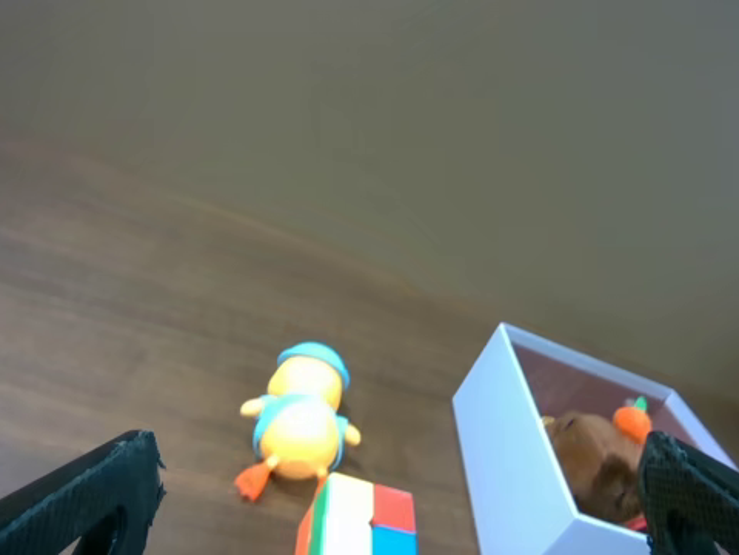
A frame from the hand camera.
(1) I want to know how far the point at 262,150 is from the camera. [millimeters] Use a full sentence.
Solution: The point at 262,150 sits 581mm from the camera.
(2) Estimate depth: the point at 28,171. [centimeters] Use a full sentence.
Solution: The estimated depth of the point at 28,171 from the camera is 50.7cm.
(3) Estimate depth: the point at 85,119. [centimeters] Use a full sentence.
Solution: Along the camera's viewing axis, the point at 85,119 is 56.9cm out.
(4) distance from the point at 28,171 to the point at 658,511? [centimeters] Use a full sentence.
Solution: In the real scene, the point at 28,171 and the point at 658,511 are separated by 58.8cm, point to point.
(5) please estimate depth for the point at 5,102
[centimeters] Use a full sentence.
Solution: The point at 5,102 appears at a camera distance of 56.3cm.
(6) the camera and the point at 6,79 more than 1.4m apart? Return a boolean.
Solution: False
